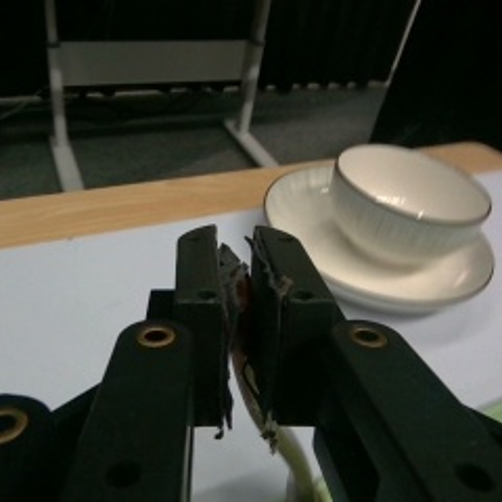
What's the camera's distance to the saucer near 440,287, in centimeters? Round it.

That's 34 cm.

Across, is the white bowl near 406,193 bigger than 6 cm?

yes

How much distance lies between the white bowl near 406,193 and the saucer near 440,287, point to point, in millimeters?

89 mm

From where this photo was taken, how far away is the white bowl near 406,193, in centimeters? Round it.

Somewhere near 38 cm.

